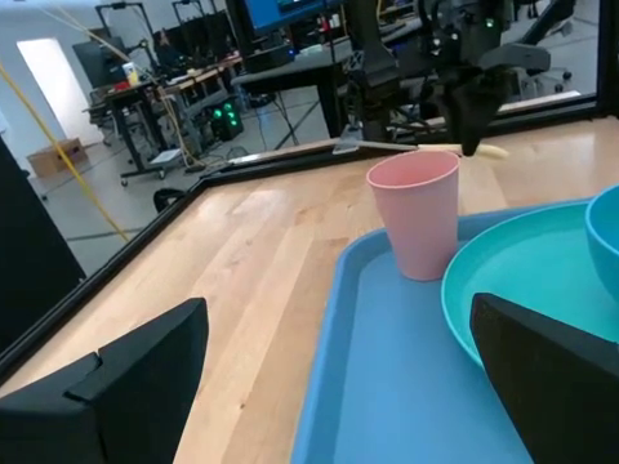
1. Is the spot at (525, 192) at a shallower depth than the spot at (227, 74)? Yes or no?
Yes
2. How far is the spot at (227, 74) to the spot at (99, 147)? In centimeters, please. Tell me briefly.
Measured in 3D, the distance from the spot at (227, 74) to the spot at (99, 147) is 172.2 centimetres.
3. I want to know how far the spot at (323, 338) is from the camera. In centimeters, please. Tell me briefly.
The z-distance from the camera to the spot at (323, 338) is 33.0 centimetres.
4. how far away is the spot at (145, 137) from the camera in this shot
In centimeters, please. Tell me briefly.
The estimated depth of the spot at (145, 137) from the camera is 442.3 centimetres.
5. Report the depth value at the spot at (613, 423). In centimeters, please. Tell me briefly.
The z-distance from the camera to the spot at (613, 423) is 6.6 centimetres.
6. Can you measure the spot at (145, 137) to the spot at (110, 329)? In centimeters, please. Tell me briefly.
Between the spot at (145, 137) and the spot at (110, 329), the distance is 438.2 centimetres.
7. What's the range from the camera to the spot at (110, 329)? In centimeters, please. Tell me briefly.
Looking through the camera, the spot at (110, 329) is about 47.5 centimetres away.
